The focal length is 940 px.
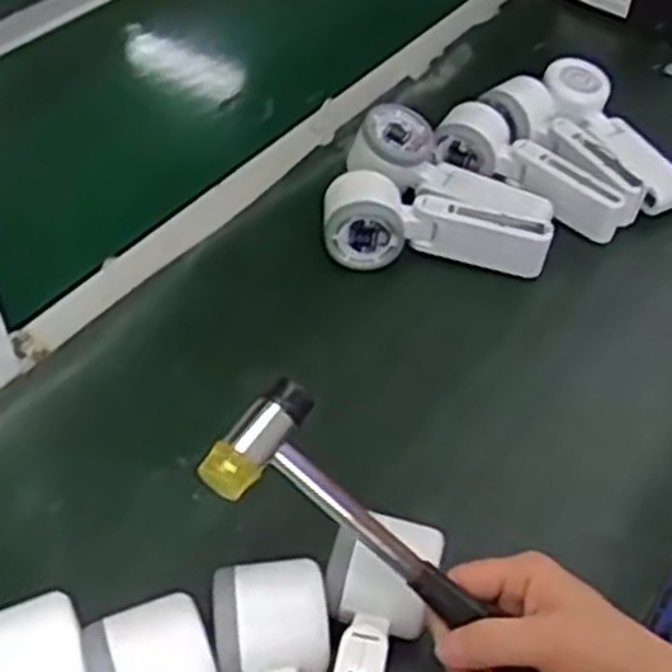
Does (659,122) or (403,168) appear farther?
(659,122)

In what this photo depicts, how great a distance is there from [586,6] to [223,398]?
0.743 m

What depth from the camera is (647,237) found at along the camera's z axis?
0.771m

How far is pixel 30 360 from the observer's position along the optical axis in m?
0.627

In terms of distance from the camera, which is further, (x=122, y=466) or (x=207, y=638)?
(x=122, y=466)

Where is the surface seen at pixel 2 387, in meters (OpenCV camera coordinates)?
(-0.210, 0.033, 0.601)

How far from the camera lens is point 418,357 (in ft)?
2.211

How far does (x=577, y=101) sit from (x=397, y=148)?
0.193 metres

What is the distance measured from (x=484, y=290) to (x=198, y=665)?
38.3 cm

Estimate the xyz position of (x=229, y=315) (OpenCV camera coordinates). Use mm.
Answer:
(-73, -14, 649)

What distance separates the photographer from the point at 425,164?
0.758 metres

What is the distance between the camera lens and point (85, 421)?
0.575 m

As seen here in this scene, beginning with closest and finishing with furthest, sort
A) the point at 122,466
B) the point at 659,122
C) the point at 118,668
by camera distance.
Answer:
the point at 118,668, the point at 122,466, the point at 659,122

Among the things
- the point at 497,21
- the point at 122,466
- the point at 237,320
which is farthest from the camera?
the point at 497,21

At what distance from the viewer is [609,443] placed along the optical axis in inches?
26.50

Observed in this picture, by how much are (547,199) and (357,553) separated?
0.404 meters

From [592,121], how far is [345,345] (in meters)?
0.334

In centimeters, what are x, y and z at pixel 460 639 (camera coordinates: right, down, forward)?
(5.9, 14.3, 43.8)

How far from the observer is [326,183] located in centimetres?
76.4

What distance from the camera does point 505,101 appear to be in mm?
803

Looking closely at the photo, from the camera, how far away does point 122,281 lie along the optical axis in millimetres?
743

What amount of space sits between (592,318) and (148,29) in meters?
1.323

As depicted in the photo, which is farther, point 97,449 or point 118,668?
point 97,449
